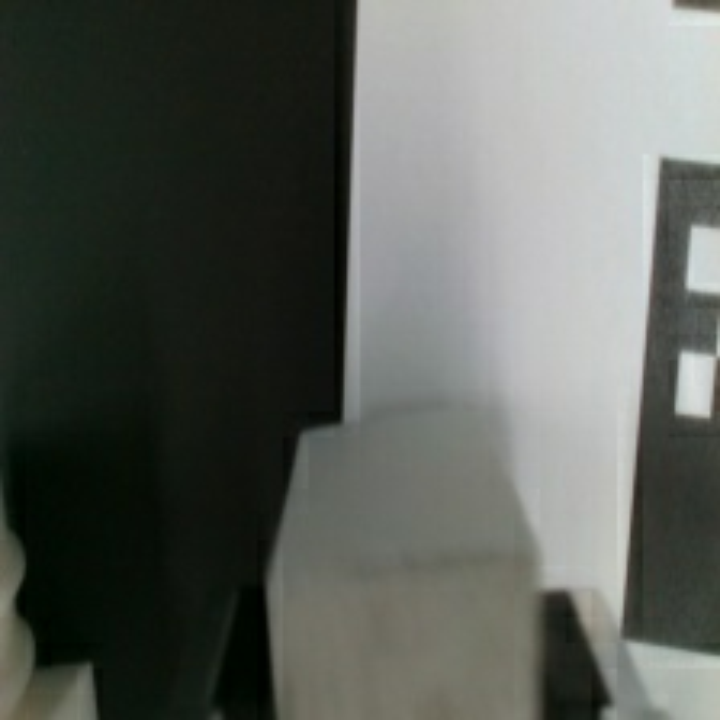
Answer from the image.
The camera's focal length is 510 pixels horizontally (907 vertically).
I'm wondering how far the surface at (583, 477) is from the surface at (14, 146). Measure in mm. 117mm
If I'm looking through this camera, how far away is the surface at (162, 98) (mm)? 98mm
How far away from the viewer does the surface at (223, 538) sit (mm)? 104mm
From where this photo was taken, how far away is the surface at (72, 168) (mm)? 100mm
Find the depth of the surface at (155, 326). Measure in mm. 101mm
